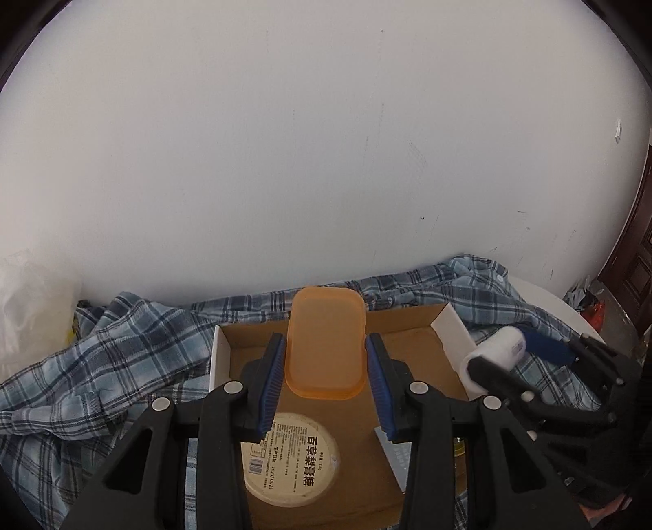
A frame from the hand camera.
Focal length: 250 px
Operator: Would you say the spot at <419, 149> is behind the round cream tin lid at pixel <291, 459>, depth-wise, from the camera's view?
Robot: Yep
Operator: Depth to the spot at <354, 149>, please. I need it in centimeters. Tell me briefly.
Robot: The camera is separated from the spot at <354, 149> by 21.4 centimeters.
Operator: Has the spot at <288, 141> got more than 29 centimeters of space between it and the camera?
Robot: Nope
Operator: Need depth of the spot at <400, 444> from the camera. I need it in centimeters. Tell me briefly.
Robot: The spot at <400, 444> has a depth from the camera of 15.7 centimeters.
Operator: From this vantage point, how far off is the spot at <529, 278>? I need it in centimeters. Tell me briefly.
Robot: From where the picture was taken, the spot at <529, 278> is about 56.1 centimeters away.
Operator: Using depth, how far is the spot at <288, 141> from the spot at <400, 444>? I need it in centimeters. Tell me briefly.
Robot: Between the spot at <288, 141> and the spot at <400, 444>, the distance is 26.7 centimeters.
